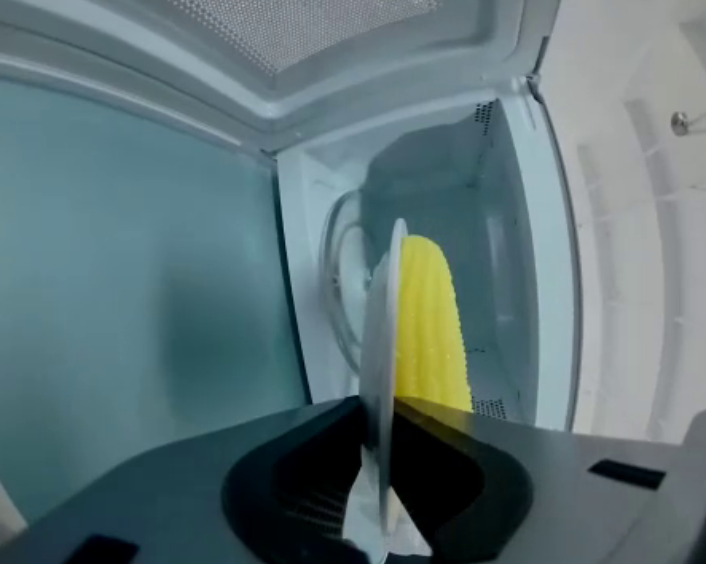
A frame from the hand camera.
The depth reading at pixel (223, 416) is 159 mm.
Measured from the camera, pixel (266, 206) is 233 mm away.
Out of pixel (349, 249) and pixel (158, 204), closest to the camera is pixel (158, 204).
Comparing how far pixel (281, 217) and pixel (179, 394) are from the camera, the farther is pixel (281, 217).
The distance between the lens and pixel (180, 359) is 140 mm.
